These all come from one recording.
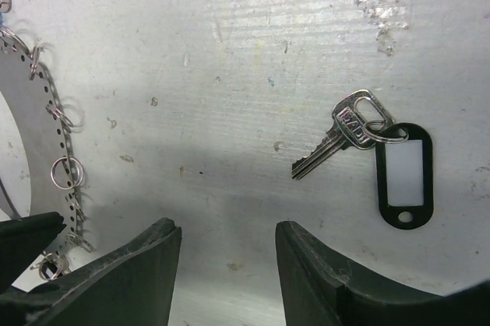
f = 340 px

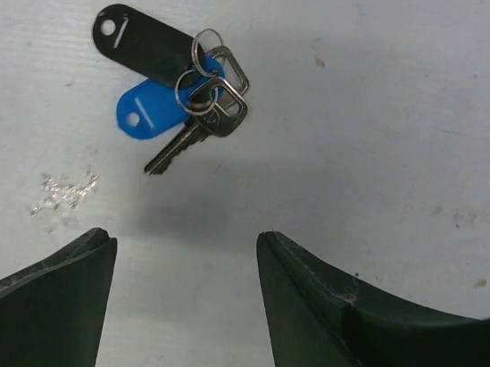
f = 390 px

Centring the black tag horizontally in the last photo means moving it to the right.
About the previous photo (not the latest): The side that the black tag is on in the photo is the right.
